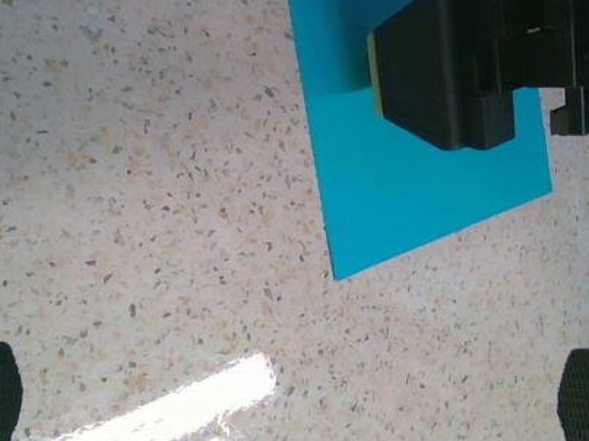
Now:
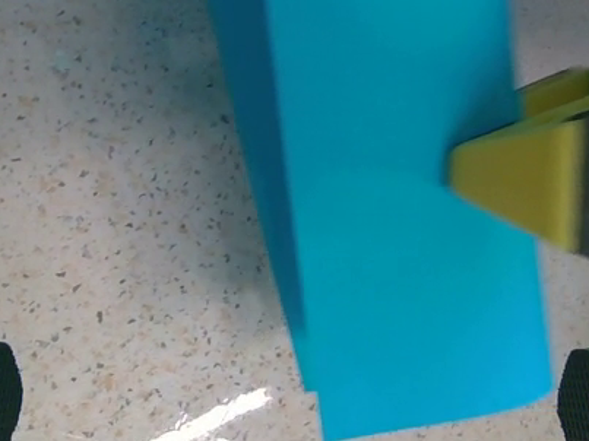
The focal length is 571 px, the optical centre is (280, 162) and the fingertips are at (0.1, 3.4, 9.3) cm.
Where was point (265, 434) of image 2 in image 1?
[305, 437]
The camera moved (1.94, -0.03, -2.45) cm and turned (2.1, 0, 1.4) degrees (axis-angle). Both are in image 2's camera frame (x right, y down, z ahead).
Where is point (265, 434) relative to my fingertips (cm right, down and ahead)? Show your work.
Match in image 1: (305, 437)
Lens distortion: small
Corrected for the turn = (305, 437) rotated by (-2.1, 0, -1.4) degrees = (313, 463)
Shift in x = 313 - 265 = 48 px
Pixels from centre = 313 - 280 = 33 px
Depth = (focal length * move right - pixels from centre * move ahead) / shift = (571 * 1.94 - 33 * (-2.45)) / 48 = (1107.74 - (-80.85)) / 48 = 1188.59 / 48 = 24.8 cm
Right of the camera = (x - centre x) * depth / focal length = (265 - 280) * 24.8 / 571 = -0.7 cm
Down from the camera = (y - centre y) * depth / focal length = (434 - 162) * 24.8 / 571 = 11.8 cm
Offset = (right, down, depth) - fingertips = (-0.7, 11.8, 24.8) - (0.1, 3.4, 9.3) = (-0.8, 8.4, 15.5) cm
Is that point where the fingertips would close? no
